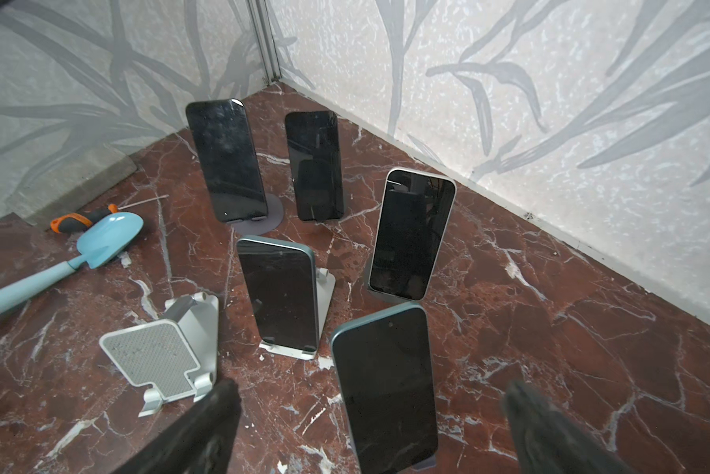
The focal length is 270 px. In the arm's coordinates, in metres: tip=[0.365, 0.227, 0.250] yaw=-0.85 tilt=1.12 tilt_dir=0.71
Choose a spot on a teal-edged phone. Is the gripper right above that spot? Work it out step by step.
Teal-edged phone: at (380, 344)
Spot straight below the gripper: (364, 426)
Error right in the picture ≈ 0.011 m
Error up in the picture ≈ 0.041 m
Picture right, in the arm's axes = (cos(yaw), sin(yaw)) = (cos(-0.85), sin(-0.85)) = (0.660, -0.751)
Picture up, in the arm's axes = (-sin(yaw), cos(yaw)) = (0.751, 0.660)
Move = error right · picture right + error up · picture up = 0.011 · (0.660, -0.751) + 0.041 · (0.751, 0.660) = (0.038, 0.019) m
Goal = tip + move = (0.365, 0.227) + (0.038, 0.019) = (0.403, 0.246) m
Distance to move = √(0.038² + 0.019²) = 0.042 m
Lined up (within 0.02 m)? 0.042 ≥ 0.02, so no
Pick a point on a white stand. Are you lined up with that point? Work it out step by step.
White stand: at (324, 279)
Spot straight below the gripper: (364, 426)
Error right in the picture ≈ -0.054 m
Error up in the picture ≈ 0.166 m
Picture right, in the arm's axes = (cos(yaw), sin(yaw)) = (cos(-0.85), sin(-0.85)) = (0.660, -0.751)
Picture up, in the arm's axes = (-sin(yaw), cos(yaw)) = (0.751, 0.660)
Move = error right · picture right + error up · picture up = -0.054 · (0.660, -0.751) + 0.166 · (0.751, 0.660) = (0.089, 0.150) m
Goal = tip + move = (0.365, 0.227) + (0.089, 0.150) = (0.454, 0.377) m
Distance to move = √(0.089² + 0.150²) = 0.174 m
Lined up (within 0.02 m)? 0.174 ≥ 0.02, so no
